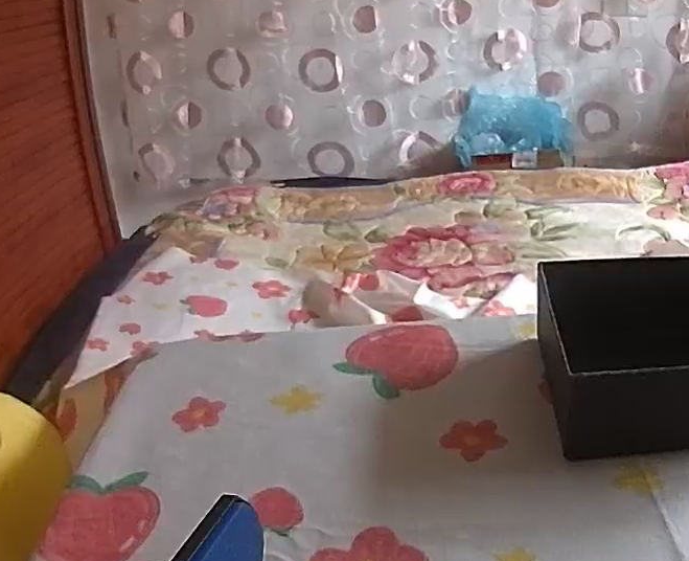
The range from the camera to the surface at (25, 113) is 104.2 centimetres.
Measured from the camera, the surface at (540, 58) sits behind the surface at (611, 232) by 83.0 centimetres.
The surface at (48, 135) lies at roughly 112.9 centimetres from the camera.
The estimated distance from the surface at (79, 219) to the surface at (25, 113) is 26.8 centimetres.
The surface at (48, 303) appears at a camera distance of 110.1 centimetres.
The surface at (1, 521) and the surface at (540, 58) sit about 204.0 centimetres from each other.
